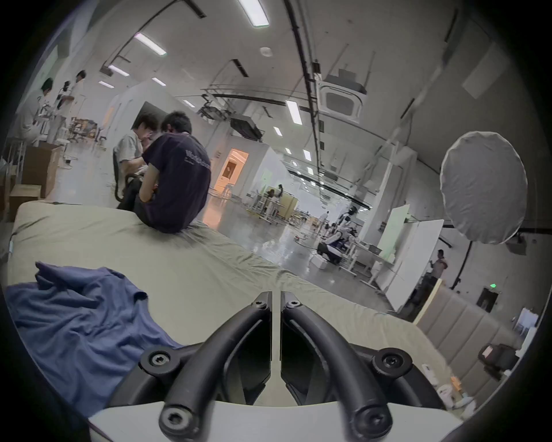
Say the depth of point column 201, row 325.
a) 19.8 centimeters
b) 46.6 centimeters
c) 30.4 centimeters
c
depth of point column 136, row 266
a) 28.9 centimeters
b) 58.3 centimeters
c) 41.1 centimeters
a
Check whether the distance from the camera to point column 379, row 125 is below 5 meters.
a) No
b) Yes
b
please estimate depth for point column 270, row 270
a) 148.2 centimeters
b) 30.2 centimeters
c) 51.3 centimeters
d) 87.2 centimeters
d
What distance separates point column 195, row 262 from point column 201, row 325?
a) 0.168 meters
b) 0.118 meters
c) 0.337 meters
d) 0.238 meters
d
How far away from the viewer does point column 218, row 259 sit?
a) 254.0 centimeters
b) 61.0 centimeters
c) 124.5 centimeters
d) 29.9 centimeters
b
